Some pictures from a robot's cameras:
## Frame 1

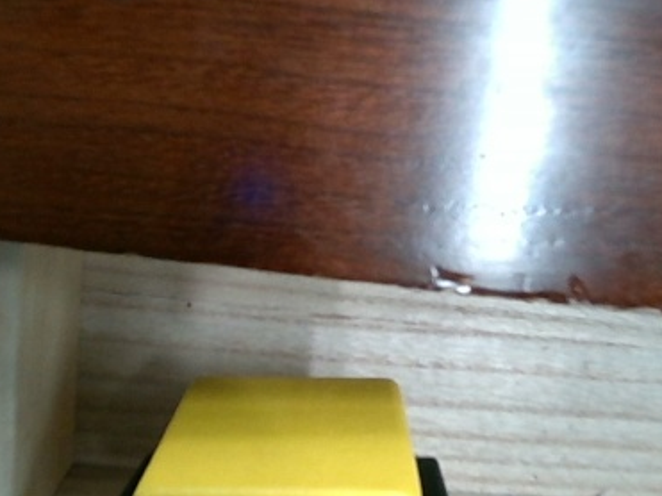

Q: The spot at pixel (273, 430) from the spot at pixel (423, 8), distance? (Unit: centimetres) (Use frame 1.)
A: approx. 8.5 cm
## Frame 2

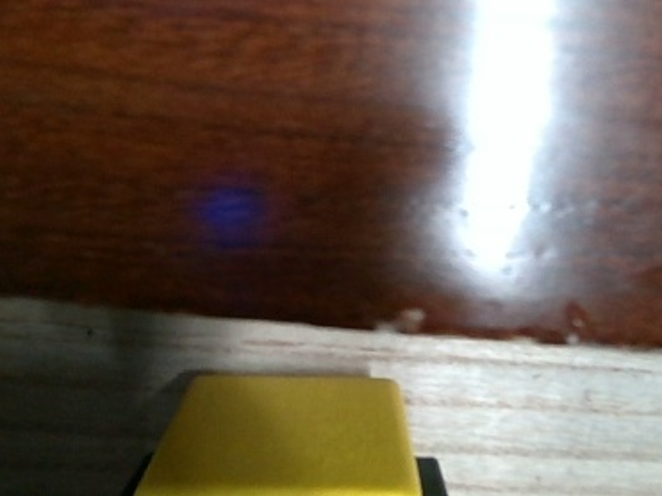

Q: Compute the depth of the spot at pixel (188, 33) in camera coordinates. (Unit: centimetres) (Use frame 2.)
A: approx. 7.7 cm
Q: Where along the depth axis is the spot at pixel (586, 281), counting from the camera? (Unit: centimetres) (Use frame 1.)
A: approx. 12.6 cm
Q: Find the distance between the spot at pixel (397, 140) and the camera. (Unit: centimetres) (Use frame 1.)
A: approx. 12.0 cm
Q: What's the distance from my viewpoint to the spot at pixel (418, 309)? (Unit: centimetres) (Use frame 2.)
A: approx. 8.2 cm
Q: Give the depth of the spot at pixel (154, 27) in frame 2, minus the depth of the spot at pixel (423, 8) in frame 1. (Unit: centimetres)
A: -4.2 cm
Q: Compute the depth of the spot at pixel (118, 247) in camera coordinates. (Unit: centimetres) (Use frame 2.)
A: approx. 7.9 cm
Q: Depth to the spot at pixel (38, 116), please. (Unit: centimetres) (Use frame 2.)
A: approx. 7.7 cm
